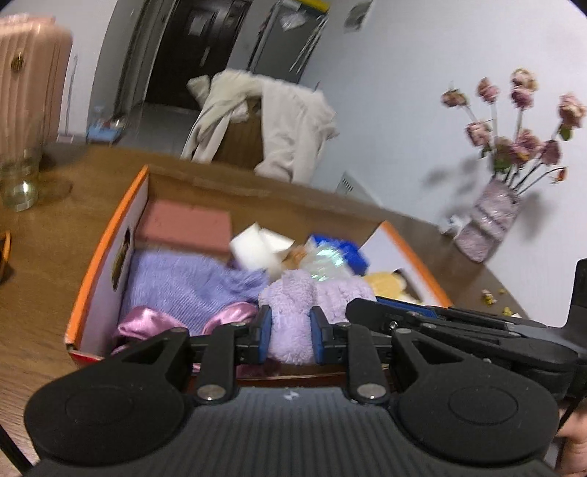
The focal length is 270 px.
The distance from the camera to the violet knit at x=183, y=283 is 199 mm.
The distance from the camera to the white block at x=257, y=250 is 243 mm.
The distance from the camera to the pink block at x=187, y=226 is 264 mm.
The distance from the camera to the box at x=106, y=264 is 155 mm.
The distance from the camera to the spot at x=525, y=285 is 562 mm.
